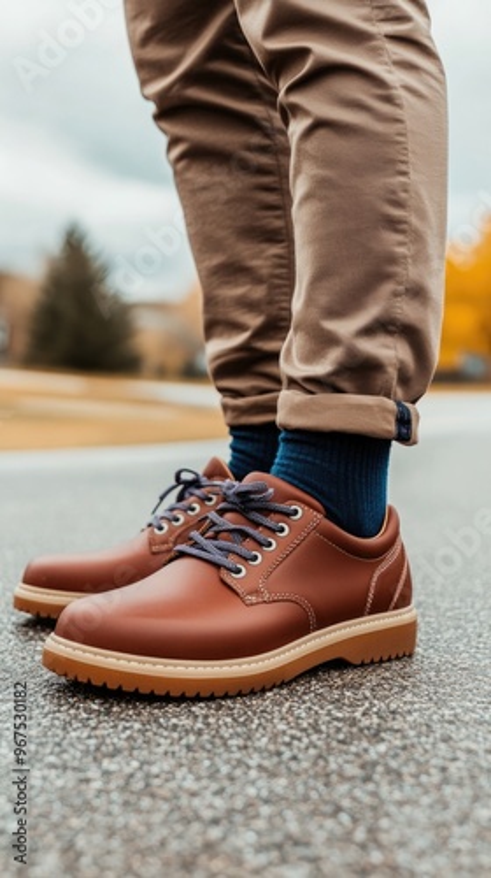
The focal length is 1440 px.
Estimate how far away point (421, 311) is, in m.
1.137
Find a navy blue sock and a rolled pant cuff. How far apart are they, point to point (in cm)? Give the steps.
Navy blue sock: pixel (339, 474), depth ≈ 115.6 cm
Rolled pant cuff: pixel (349, 415), depth ≈ 112.5 cm
Offset in the image plane ≈ 4.8 cm
Depth offset = 115.6 - 112.5 = 3.1 cm
Straight-line distance = sqrt(offset in the image plane^2 + depth offset^2) = sqrt(4.8^2 + 3.1^2) = 5.7 cm
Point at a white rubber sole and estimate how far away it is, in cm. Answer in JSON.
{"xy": [239, 669], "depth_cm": 107.8}
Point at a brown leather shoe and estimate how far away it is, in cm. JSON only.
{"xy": [246, 603], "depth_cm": 110.7}
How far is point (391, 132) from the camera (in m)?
1.114
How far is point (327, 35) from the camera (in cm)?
111.7
